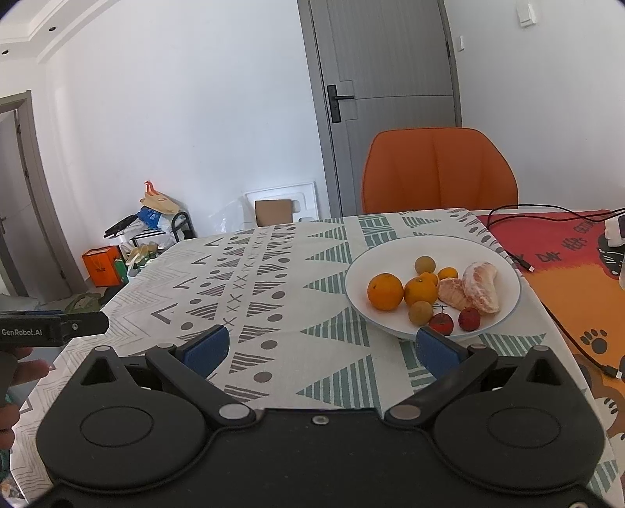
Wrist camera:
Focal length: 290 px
In this picture, how far from the camera is pixel (200, 316)? Round it.
0.4 m

Along the viewing direction, how far away is pixel (87, 165)? Round it.
1.8 m

Give the depth of pixel (390, 33) relative to the camera. Round it.
1.3 m

Estimate the distance from the camera to pixel (398, 79). Round it.
1.4 m

How far from the camera would you say pixel (361, 122) is? Round it.
1.6 m

Check if pixel (250, 84) is closer to camera than pixel (302, 461).
no

Distance, pixel (250, 84) to pixel (87, 165)? Round it.
1.6 m

